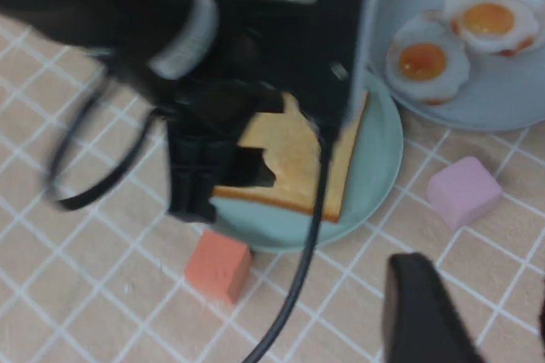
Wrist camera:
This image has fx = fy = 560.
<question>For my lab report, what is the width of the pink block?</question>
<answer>1.8 in</answer>
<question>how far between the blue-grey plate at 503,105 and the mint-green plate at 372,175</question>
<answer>4.9 in</answer>
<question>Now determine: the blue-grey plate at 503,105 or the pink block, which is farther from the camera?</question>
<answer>The blue-grey plate</answer>
